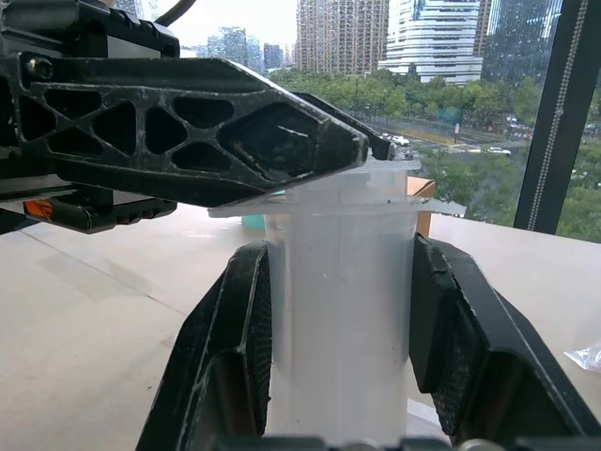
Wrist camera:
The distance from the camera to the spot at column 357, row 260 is 0.079 m.
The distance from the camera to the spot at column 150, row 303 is 0.339 m.
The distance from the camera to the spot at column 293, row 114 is 0.065 m.
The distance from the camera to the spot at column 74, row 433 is 0.217 m.
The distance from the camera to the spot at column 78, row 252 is 0.440 m.
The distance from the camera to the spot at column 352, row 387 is 0.086 m.
